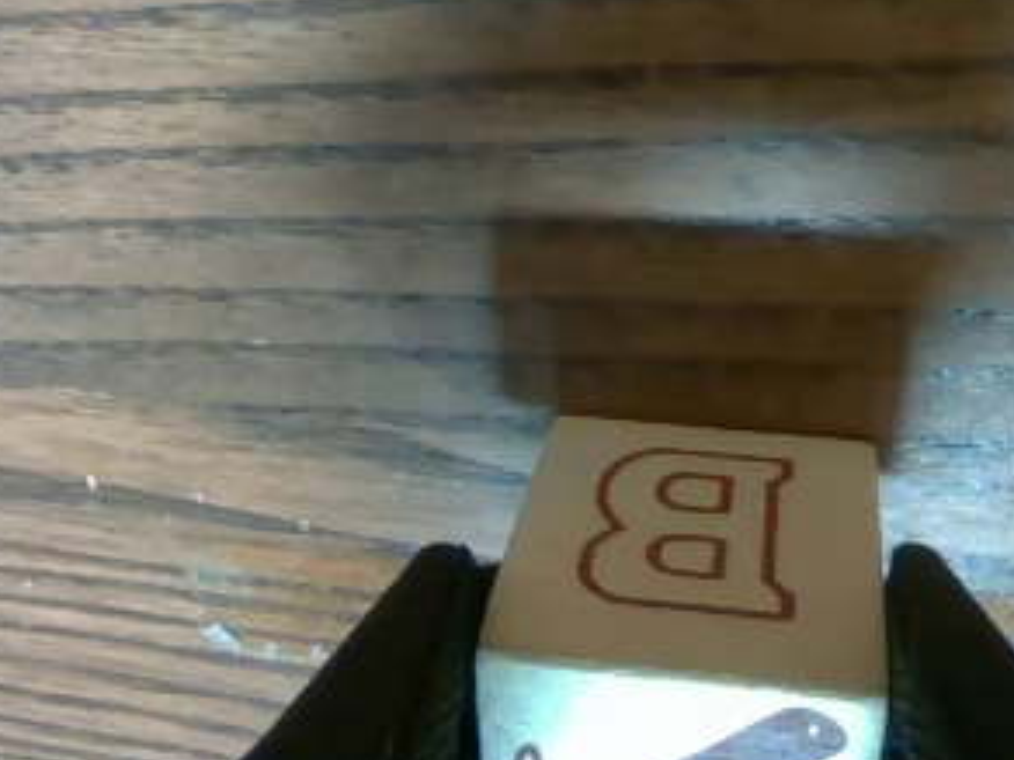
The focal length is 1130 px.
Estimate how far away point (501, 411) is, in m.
0.11
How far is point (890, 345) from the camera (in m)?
0.10
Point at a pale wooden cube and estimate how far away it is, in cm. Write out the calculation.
Pixel: (685, 650)
Endpoints: (484, 626), (883, 626)
Size in pixels = 883 - 484 = 399 px
Physical size ≈ 2.9 cm
Distance from the camera = focal length · physical size / size in pixels = 1130 · 2.9 / 399 = 8.2 cm
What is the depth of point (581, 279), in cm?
10.2
